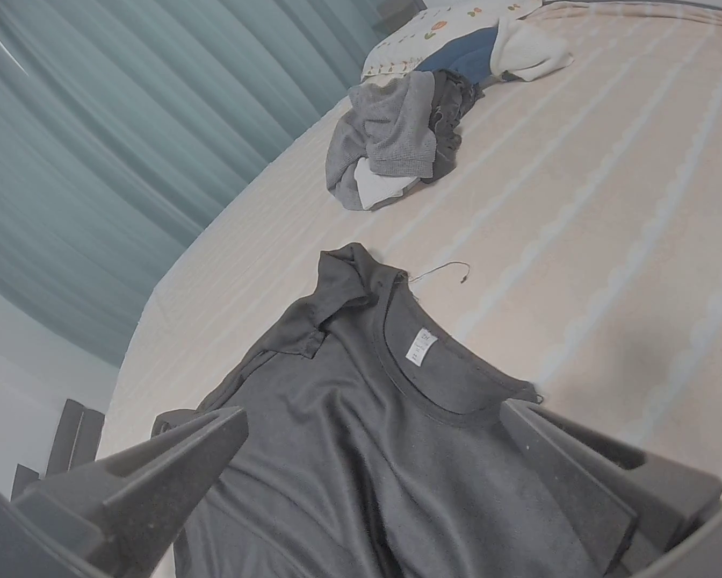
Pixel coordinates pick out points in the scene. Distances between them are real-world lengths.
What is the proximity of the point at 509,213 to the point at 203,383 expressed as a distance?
0.534 meters

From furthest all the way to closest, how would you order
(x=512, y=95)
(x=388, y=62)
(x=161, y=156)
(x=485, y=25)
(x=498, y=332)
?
(x=161, y=156) → (x=388, y=62) → (x=485, y=25) → (x=512, y=95) → (x=498, y=332)

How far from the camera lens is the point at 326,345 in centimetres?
31.8

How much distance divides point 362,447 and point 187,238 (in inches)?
69.73

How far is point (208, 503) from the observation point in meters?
0.281

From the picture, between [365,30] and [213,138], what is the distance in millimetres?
1039

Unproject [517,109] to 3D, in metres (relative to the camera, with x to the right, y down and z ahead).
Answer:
(0.242, -0.272, 0.342)

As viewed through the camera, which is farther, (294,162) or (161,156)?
(161,156)

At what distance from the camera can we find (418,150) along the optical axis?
33.1 cm

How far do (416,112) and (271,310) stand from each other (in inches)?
14.40

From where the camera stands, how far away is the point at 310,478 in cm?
23.1

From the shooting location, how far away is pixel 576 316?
17.8 centimetres

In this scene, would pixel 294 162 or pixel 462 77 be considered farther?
pixel 294 162

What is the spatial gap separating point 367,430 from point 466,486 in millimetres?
96

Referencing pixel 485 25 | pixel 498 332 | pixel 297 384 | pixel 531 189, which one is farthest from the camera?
pixel 485 25

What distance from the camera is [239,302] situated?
20.76 inches

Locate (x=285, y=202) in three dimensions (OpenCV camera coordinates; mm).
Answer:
(-196, -220, 686)

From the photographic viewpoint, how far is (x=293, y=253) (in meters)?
0.496

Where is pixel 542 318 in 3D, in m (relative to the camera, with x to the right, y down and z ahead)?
(0.142, 0.025, 0.194)

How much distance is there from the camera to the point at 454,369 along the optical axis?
0.720 feet

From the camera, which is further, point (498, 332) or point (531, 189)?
point (531, 189)

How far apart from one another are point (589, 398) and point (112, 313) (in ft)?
8.296

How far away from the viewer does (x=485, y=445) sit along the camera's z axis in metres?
0.170
